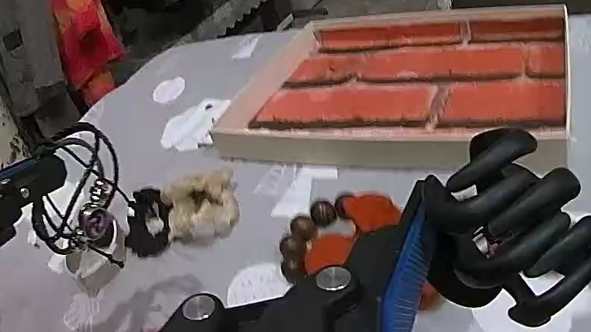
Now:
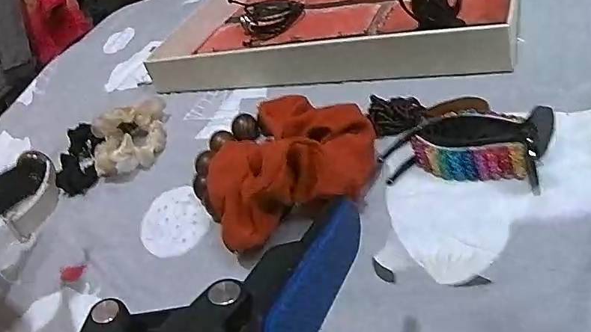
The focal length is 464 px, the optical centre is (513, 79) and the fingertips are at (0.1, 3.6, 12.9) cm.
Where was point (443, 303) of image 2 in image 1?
out of view
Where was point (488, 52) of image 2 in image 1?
[547, 154]
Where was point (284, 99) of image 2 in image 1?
[367, 197]
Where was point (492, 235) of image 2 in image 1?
[557, 326]
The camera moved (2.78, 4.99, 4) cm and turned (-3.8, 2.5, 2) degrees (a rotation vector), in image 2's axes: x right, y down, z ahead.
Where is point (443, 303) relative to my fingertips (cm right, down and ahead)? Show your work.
Match in image 1: out of view, so can't triangulate
Estimated depth ≈ 16.8 cm
Right of the camera ≈ -2.8 cm
Down from the camera ≈ 8.9 cm
From the fingertips = (right, down, depth) - fingertips = (-2.8, 8.9, 16.8) - (0.1, 3.6, 12.9) = (-2.9, 5.3, 3.9) cm
If I closed now, would that point be between the fingertips? no
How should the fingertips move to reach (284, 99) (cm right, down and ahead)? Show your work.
Match in image 1: (367, 197)
Lens distortion: too large to triangulate
Estimated depth ≈ 24.1 cm
Right of the camera ≈ -13.1 cm
Down from the camera ≈ 1.2 cm
From the fingertips = (right, down, depth) - fingertips = (-13.1, 1.2, 24.1) - (0.1, 3.6, 12.9) = (-13.2, -2.4, 11.2) cm
If I closed now, would that point be between the fingertips? no
